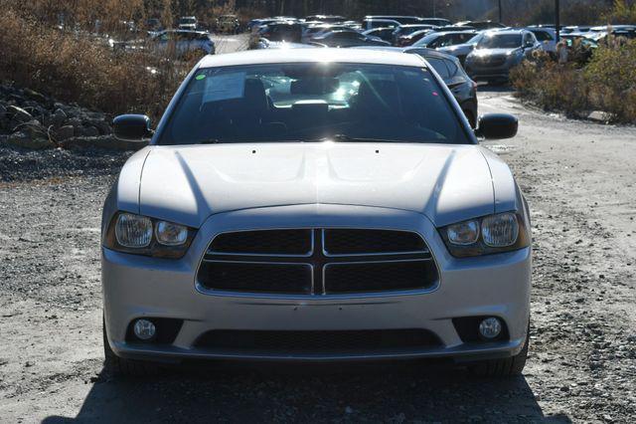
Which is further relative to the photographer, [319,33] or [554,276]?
[319,33]

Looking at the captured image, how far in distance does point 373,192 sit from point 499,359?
972 mm

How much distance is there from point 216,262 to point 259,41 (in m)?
15.6

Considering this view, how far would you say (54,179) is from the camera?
12.5 meters

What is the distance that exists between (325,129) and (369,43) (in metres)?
26.4

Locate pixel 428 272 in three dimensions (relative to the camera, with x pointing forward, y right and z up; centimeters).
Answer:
(454, 46, -25)

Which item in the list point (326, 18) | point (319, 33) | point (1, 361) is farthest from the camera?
point (326, 18)

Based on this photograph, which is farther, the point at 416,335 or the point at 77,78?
the point at 77,78

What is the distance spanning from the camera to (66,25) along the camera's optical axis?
1750 cm

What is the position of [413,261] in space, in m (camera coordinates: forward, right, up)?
(4.54, 0.40, -0.20)

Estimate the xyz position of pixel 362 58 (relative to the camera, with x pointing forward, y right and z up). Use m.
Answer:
(6.66, 0.27, 0.93)

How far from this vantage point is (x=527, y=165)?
13.9 metres

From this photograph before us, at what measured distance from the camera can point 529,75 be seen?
93.1 ft

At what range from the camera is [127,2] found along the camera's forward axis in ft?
55.2

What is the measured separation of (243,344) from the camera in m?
4.59

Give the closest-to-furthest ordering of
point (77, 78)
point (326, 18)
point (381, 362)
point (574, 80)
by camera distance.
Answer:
point (381, 362)
point (77, 78)
point (574, 80)
point (326, 18)

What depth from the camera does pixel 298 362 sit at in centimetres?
453

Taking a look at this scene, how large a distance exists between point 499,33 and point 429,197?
31.8 metres

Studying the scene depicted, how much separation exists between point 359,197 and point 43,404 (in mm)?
1654

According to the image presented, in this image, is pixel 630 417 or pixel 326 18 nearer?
pixel 630 417

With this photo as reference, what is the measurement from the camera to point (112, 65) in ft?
55.2

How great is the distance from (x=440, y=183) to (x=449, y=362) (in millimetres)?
801

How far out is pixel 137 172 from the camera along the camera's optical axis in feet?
17.0
